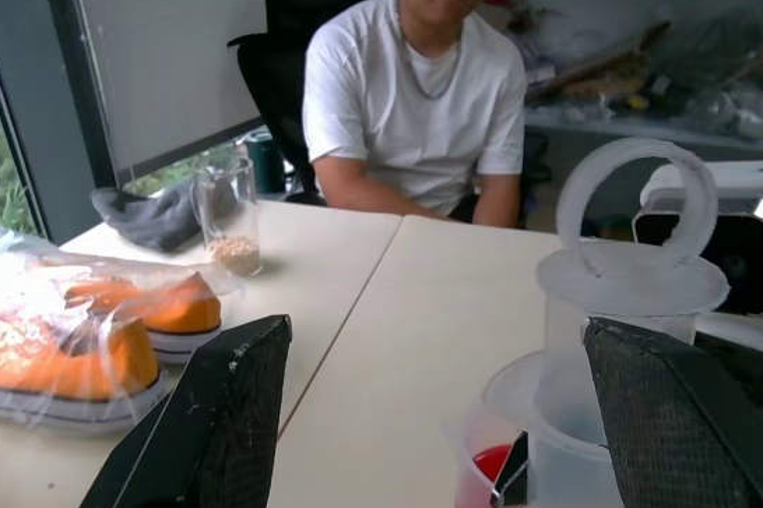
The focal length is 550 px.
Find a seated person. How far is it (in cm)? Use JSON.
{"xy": [418, 90], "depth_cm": 100.5}
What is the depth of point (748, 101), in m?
1.357
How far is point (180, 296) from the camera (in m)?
0.438
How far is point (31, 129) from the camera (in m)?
0.989
